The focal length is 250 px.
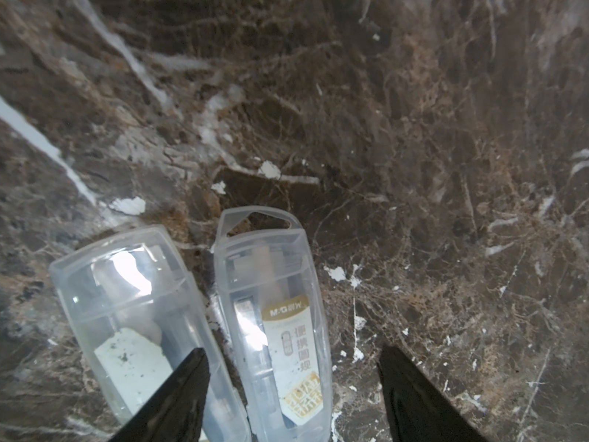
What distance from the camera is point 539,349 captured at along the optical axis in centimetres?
20.6

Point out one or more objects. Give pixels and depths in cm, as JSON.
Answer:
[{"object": "labelled case", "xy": [275, 321], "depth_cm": 11.0}]

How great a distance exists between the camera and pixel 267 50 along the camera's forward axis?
0.097 metres

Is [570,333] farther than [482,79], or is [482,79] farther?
[570,333]

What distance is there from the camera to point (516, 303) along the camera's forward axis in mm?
181

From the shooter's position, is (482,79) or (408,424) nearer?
(408,424)

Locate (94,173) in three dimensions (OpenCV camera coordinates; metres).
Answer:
(-0.076, -0.017, 0.093)

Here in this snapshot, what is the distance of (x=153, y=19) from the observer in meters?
0.086

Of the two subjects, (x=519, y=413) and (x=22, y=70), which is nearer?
(x=22, y=70)

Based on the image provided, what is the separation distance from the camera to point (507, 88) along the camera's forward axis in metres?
0.131

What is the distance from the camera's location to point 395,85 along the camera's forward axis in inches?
4.51

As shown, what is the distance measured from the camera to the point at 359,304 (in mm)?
143

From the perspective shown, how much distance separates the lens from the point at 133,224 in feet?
0.332

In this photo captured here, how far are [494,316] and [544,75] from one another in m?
0.145

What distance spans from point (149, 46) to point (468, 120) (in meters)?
0.148

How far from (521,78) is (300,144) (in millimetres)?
124

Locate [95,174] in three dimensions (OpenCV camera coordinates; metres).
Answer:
(-0.075, -0.016, 0.093)

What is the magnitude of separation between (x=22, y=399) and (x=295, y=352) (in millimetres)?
123
